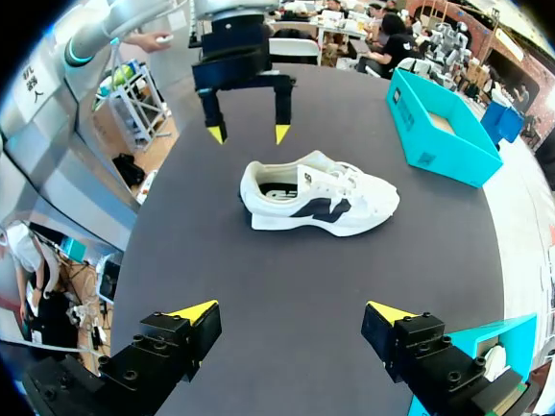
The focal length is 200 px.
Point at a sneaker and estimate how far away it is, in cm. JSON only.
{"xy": [318, 192], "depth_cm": 29.3}
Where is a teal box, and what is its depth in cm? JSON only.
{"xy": [443, 134], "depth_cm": 32.1}
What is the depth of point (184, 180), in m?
0.418
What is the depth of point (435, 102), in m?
0.516
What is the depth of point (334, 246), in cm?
35.9
